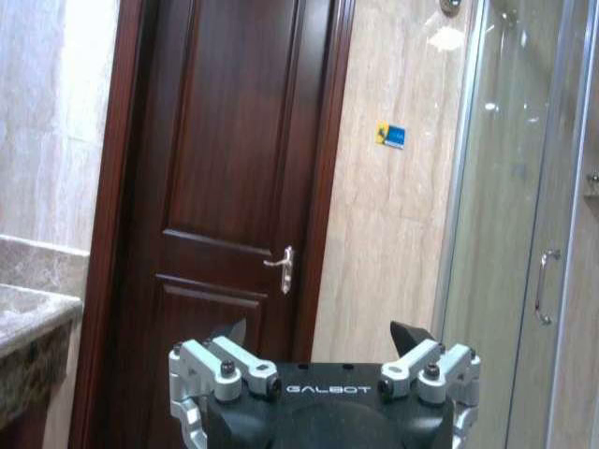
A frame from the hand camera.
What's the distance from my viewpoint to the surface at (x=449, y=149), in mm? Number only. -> 1274
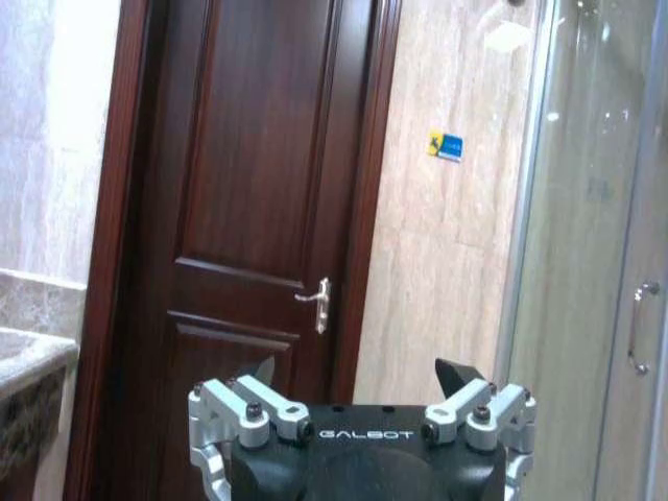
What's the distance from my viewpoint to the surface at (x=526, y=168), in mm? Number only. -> 1179
